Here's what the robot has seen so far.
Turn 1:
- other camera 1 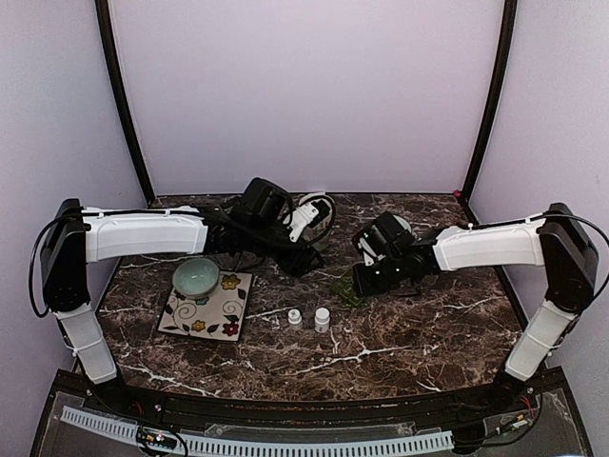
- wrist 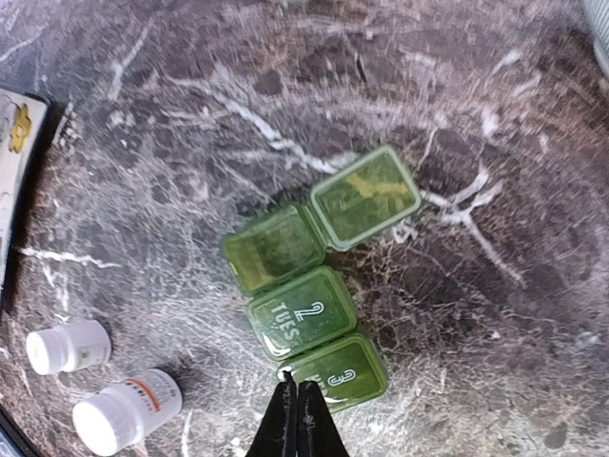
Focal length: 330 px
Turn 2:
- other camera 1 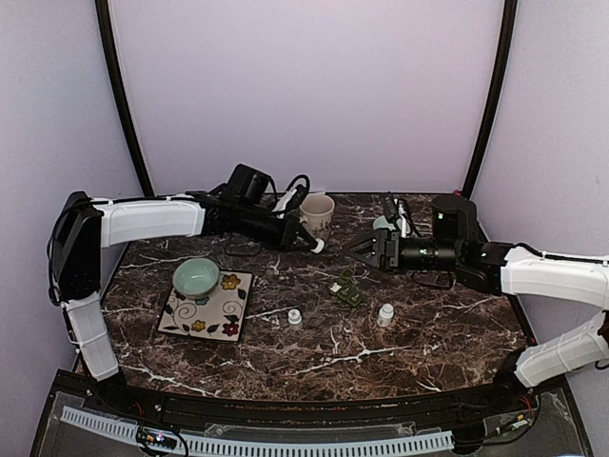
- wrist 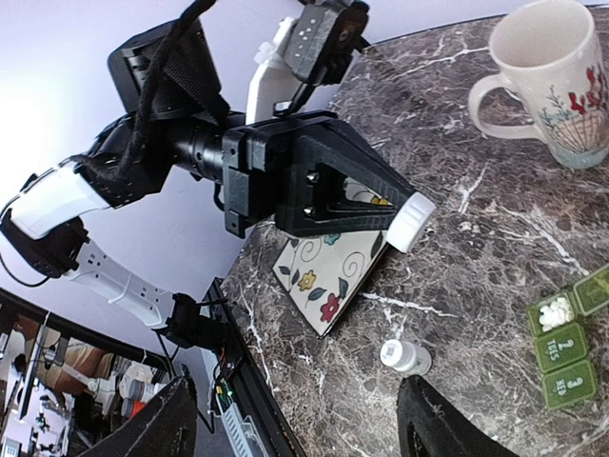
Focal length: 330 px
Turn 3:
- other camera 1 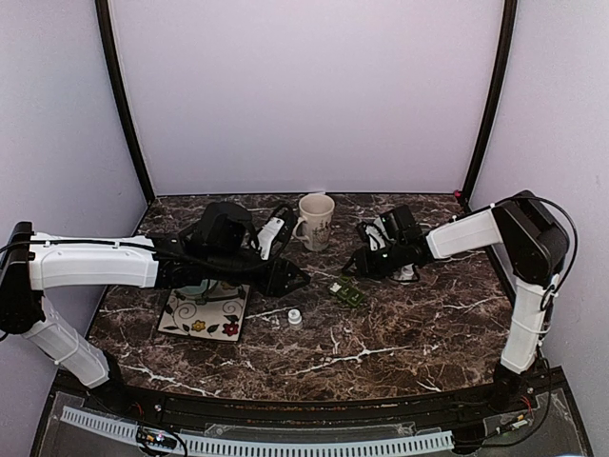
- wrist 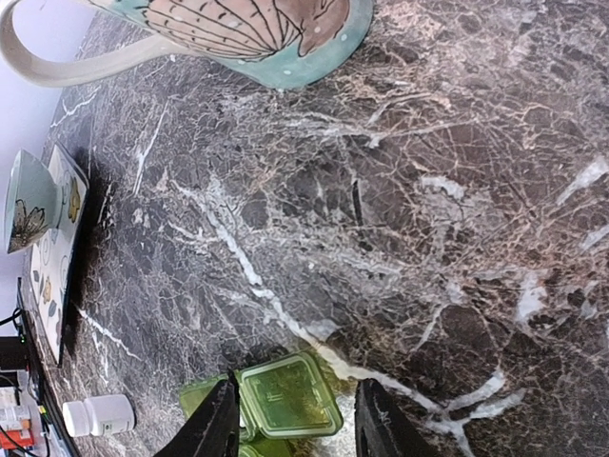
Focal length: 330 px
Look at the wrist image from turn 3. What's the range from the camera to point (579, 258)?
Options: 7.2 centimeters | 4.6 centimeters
7.2 centimeters

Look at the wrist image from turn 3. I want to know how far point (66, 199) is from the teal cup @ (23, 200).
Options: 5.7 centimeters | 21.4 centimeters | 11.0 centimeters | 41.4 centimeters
5.7 centimeters

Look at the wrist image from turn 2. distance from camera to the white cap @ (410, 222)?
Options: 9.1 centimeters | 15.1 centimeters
15.1 centimeters

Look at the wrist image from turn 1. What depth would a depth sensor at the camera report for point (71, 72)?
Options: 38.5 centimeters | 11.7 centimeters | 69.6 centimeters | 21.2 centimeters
21.2 centimeters

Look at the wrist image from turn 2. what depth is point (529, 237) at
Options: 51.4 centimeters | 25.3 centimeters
25.3 centimeters

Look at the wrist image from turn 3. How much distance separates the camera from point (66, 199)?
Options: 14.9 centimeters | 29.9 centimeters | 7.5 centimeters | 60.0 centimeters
29.9 centimeters

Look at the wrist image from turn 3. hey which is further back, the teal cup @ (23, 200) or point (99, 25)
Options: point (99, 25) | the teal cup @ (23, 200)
point (99, 25)

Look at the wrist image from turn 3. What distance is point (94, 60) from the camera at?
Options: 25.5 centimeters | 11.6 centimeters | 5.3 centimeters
11.6 centimeters

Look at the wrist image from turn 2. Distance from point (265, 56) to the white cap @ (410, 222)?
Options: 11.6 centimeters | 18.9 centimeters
11.6 centimeters

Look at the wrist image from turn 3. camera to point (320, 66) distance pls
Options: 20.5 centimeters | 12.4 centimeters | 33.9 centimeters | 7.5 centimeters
12.4 centimeters

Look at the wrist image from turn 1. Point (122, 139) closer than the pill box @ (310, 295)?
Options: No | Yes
No

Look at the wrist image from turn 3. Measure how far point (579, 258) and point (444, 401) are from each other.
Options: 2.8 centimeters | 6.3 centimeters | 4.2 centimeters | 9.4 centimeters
6.3 centimeters

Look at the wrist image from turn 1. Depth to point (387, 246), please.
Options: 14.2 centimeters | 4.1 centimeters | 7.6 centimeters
14.2 centimeters

